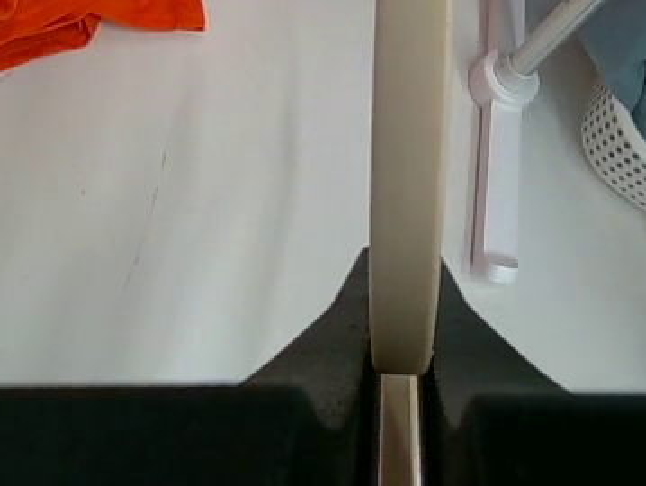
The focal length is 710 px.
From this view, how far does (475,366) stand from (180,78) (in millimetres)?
480

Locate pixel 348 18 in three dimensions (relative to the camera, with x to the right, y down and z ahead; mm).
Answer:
(22, -192, 589)

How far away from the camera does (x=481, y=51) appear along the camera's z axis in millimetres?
621

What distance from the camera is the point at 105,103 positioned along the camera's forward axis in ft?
1.662

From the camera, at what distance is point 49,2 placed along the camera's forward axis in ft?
1.584

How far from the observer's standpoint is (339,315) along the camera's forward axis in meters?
0.106

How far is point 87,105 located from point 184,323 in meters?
0.166

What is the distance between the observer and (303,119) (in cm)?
54.8

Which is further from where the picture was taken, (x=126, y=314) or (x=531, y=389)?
(x=126, y=314)

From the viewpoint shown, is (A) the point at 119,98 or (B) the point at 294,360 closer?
(B) the point at 294,360

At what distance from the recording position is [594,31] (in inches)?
20.16

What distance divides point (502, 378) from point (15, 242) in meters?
0.436

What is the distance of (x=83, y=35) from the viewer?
0.510 m

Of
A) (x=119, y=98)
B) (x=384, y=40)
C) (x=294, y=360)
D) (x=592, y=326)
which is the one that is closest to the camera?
(x=384, y=40)

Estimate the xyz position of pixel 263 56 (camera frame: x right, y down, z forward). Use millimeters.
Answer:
(-46, -147, 555)

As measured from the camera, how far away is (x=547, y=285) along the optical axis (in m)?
0.566

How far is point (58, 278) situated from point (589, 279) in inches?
15.97

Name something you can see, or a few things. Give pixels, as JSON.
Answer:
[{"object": "bare cream hanger", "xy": [414, 9]}]
